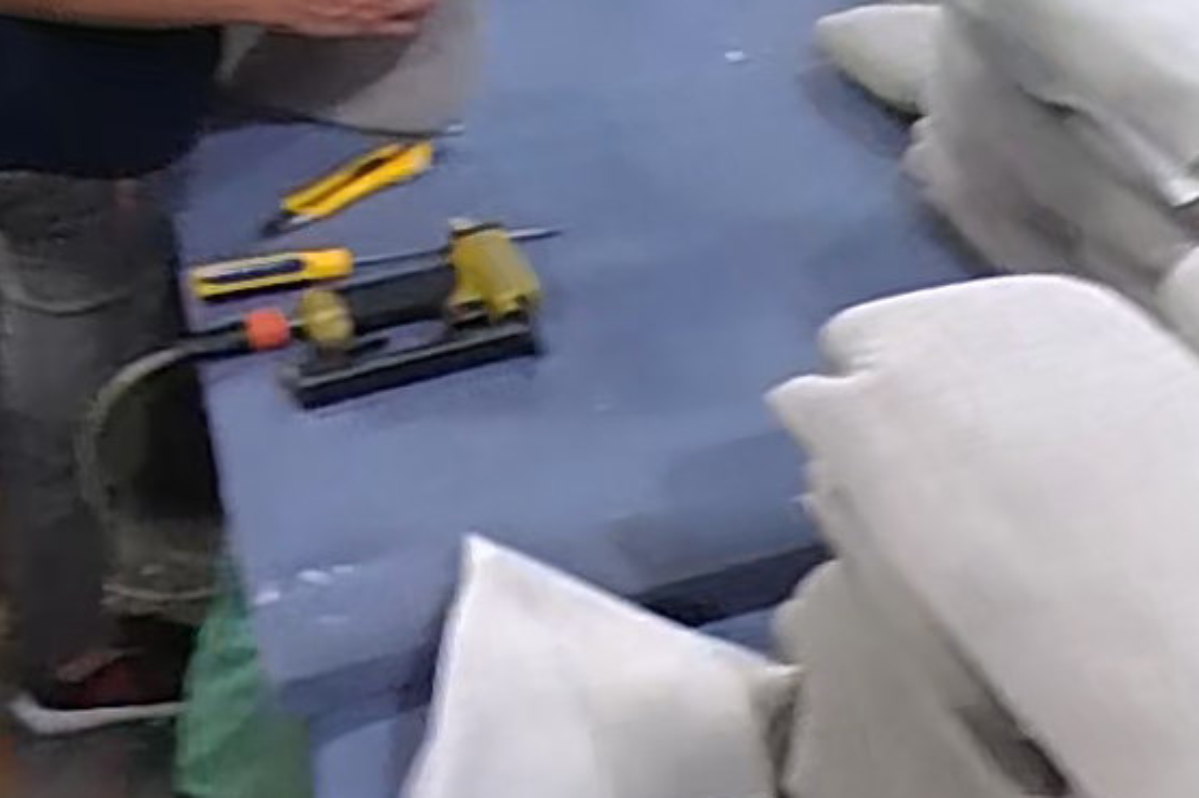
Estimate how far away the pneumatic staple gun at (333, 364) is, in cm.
104.4
